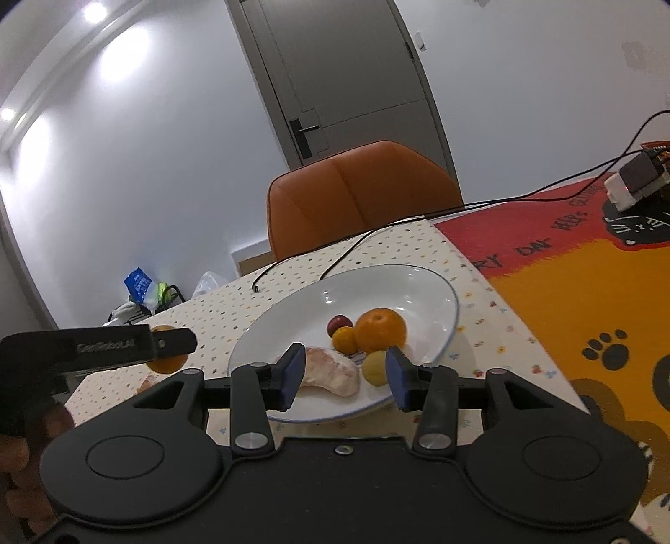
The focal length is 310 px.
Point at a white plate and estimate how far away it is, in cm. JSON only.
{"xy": [415, 291], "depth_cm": 29.0}
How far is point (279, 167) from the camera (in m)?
1.61
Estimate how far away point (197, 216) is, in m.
1.68
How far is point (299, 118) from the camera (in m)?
1.50
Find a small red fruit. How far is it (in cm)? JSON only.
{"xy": [345, 320], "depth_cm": 28.9}
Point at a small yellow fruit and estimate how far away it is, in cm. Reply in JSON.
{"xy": [373, 369], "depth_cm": 21.8}
